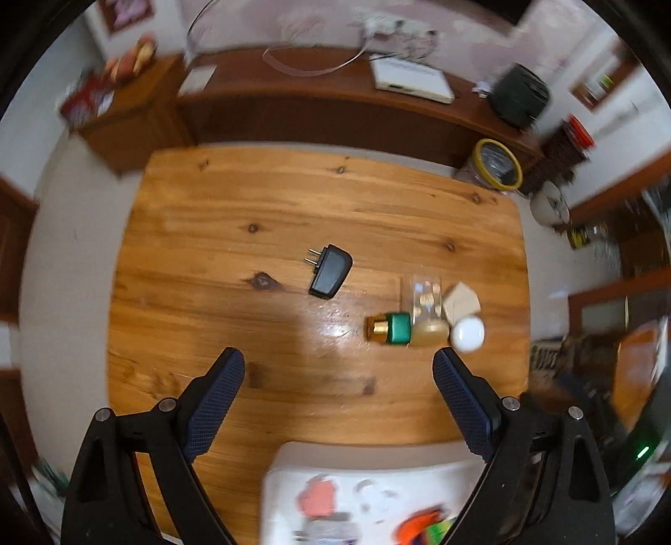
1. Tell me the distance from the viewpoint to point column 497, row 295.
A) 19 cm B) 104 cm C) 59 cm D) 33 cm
D) 33 cm
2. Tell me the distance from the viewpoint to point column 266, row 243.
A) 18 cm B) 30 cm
B) 30 cm
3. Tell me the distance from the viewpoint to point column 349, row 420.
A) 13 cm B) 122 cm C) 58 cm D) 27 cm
D) 27 cm
